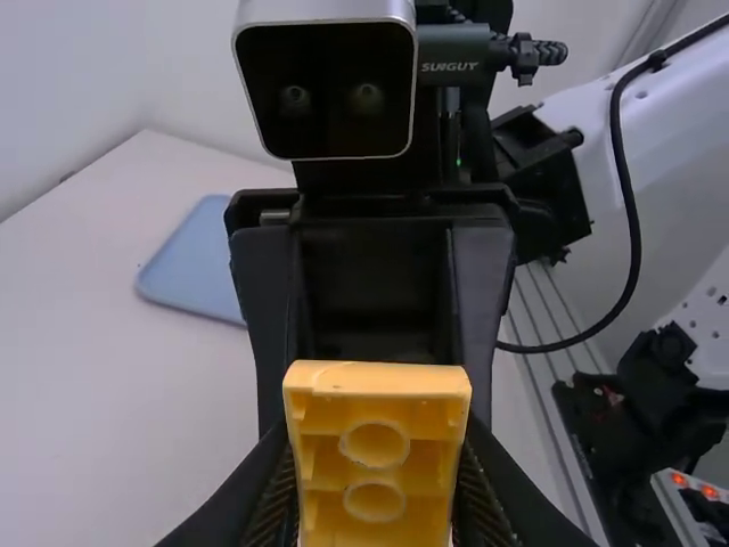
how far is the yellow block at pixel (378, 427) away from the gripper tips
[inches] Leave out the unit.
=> 0.7
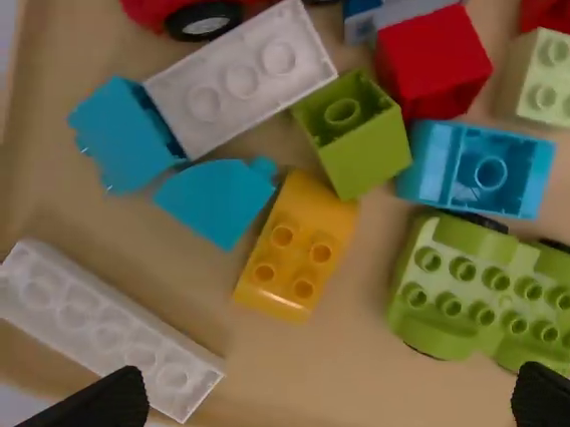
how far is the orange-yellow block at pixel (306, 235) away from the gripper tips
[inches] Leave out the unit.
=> 2.8
